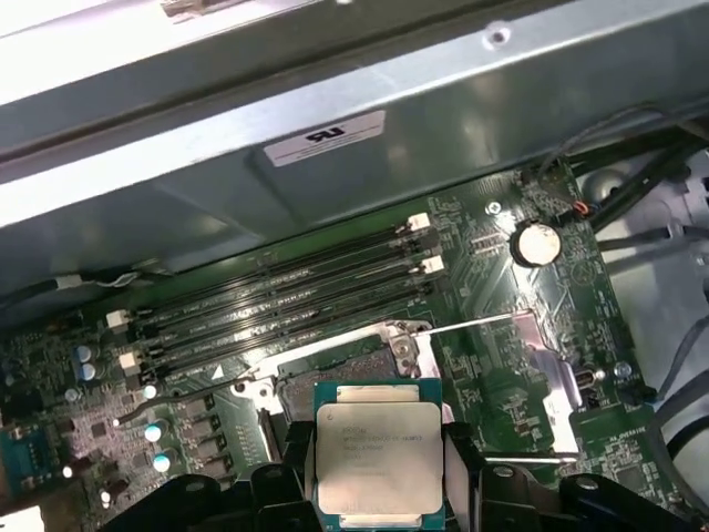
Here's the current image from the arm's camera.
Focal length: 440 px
distance from camera to the spot at pixel <289, 116>? Answer: 2.8 in
Distance of the spot at pixel <525, 190> from the lens? Answer: 8.6 in
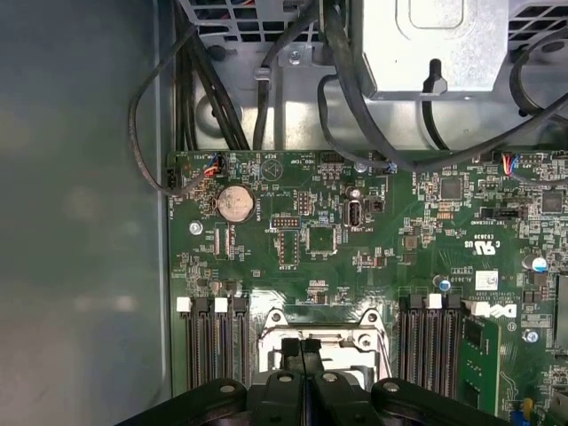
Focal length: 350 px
distance from camera to the spot at pixel <62, 90>? Answer: 4.5 in
Distance of the spot at pixel <169, 177> from the lens? Answer: 7.7 in
